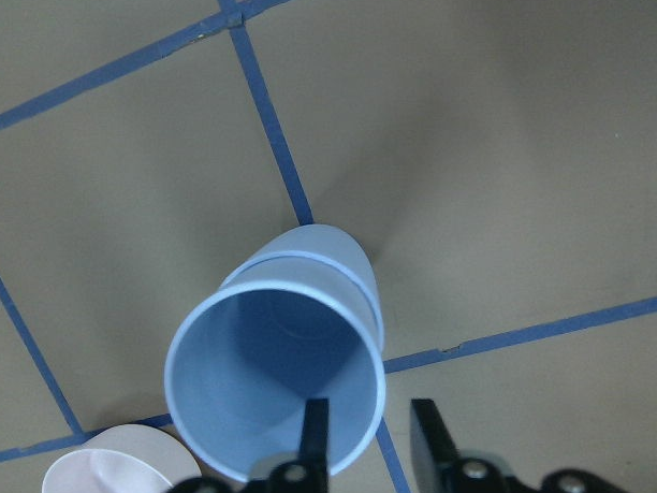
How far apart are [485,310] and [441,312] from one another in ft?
0.089

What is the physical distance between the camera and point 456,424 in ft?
1.117

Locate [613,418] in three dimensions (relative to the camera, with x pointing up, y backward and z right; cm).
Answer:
(-11.1, -32.0, 18.5)

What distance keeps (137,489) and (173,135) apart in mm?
287

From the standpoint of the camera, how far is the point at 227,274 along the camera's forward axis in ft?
1.105

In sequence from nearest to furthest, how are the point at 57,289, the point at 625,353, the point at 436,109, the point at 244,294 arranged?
the point at 244,294 → the point at 436,109 → the point at 625,353 → the point at 57,289

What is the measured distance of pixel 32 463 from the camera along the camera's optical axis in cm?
42.1

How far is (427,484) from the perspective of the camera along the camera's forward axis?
0.131 meters

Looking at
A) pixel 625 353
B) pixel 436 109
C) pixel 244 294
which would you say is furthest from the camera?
pixel 625 353

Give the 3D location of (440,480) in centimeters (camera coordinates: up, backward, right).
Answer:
(-5.5, -11.7, 2.6)

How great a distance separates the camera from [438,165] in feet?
0.960

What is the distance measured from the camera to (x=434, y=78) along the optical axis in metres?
0.279

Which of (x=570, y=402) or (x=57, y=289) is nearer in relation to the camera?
(x=570, y=402)

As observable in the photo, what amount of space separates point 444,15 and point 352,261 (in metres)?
0.146

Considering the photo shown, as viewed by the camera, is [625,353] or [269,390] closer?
[269,390]

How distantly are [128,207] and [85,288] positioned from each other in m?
0.073

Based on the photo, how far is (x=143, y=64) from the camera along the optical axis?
30.5 centimetres

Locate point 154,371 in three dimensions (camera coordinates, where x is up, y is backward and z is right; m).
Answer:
(-0.092, -0.371, -0.129)

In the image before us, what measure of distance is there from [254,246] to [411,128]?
0.407 feet

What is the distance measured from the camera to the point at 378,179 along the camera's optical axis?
0.301 metres

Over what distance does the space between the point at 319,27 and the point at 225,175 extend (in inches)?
4.12

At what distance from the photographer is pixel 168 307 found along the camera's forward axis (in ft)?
1.157

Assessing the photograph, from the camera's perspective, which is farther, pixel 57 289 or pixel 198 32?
pixel 57 289
